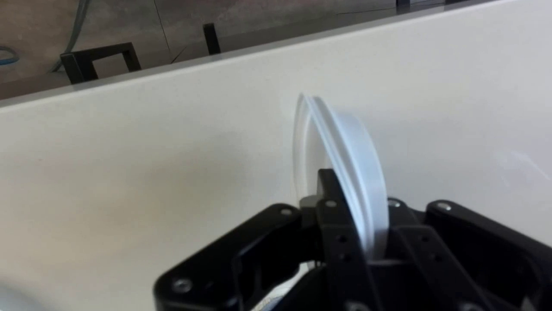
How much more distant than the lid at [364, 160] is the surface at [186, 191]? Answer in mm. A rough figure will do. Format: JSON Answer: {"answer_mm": 62}
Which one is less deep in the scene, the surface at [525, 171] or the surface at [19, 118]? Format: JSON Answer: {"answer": "surface at [19, 118]"}
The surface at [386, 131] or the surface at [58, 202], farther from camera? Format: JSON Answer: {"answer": "surface at [386, 131]"}
